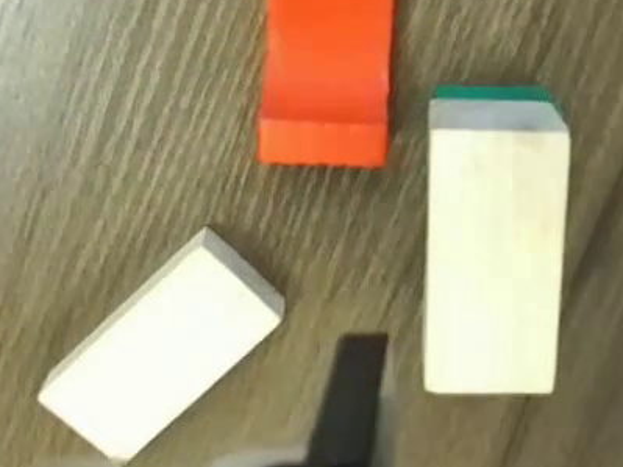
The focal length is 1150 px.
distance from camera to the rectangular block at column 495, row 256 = 10.0 in
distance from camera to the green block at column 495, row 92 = 11.2 in
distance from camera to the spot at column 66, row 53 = 11.7 in
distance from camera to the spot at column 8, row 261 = 12.4 in
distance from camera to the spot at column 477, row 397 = 12.7 in
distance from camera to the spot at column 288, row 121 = 10.6 in
